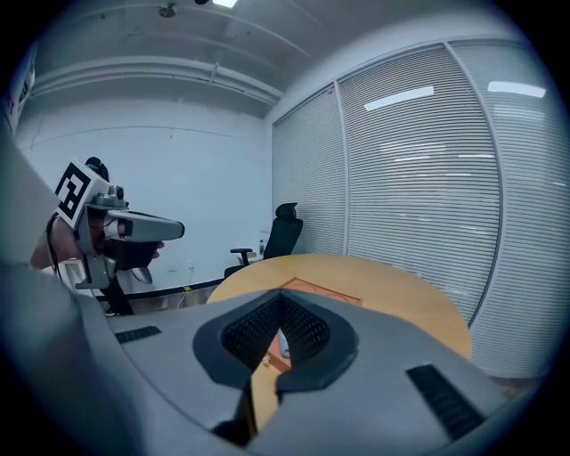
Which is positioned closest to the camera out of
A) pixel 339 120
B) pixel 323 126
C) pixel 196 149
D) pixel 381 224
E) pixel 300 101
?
pixel 381 224

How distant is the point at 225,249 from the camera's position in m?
1.816

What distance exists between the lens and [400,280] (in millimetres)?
524

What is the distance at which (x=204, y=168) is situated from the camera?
5.031ft

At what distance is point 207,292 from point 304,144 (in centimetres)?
219.4

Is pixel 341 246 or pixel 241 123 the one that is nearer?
pixel 341 246

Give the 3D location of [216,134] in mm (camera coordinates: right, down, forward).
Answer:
(-948, -1269, 1556)

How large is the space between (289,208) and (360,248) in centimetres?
71.1

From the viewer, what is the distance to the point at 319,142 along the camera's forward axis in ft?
3.926

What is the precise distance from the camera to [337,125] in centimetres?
101.5

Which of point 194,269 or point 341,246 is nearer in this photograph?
point 341,246

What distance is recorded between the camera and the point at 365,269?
2.252ft

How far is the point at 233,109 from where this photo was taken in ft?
5.324

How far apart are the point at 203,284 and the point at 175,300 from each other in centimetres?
44.5

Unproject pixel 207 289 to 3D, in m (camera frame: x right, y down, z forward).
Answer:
(-1.071, 0.888, 1.603)

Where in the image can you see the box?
(321, 292)

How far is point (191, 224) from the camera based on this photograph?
1.510 m

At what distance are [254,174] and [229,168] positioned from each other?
0.386m
